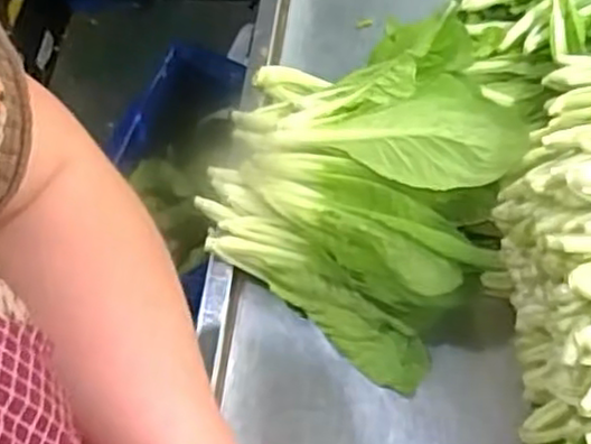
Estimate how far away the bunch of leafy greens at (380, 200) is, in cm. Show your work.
Edge pixels: (454, 6), (265, 288)
Real span ≈ 27.1 cm
Apparent span = √((454 − 265)² + (288 − 6)²) = 339 px
Focal length ≈ 770 px
Distance from the camera = focal length × real span ÷ apparent span = 770 × 27.1 ÷ 339 = 61.6 cm
